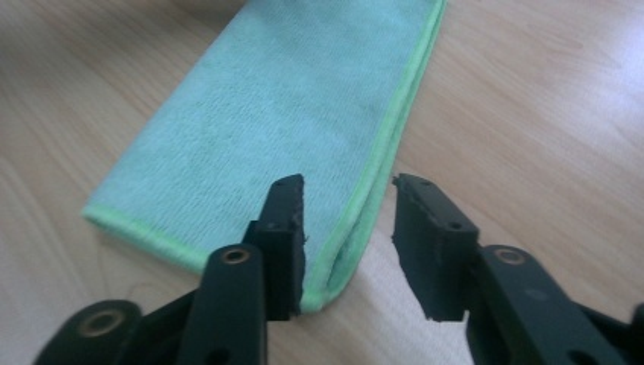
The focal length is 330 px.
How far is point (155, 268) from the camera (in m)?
0.149
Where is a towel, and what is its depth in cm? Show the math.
Pixel: (289, 102)
Edge pixels: (181, 85), (392, 163)
Size in pixels = sqrt((392 - 181)^2 + (163 - 85)^2) = 225 px
Physical size ≈ 12.9 cm
Distance = focal length * physical size / size in pixels = 330 * 12.9 / 225 = 18.9 cm
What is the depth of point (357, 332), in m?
0.137
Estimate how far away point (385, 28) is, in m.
0.219
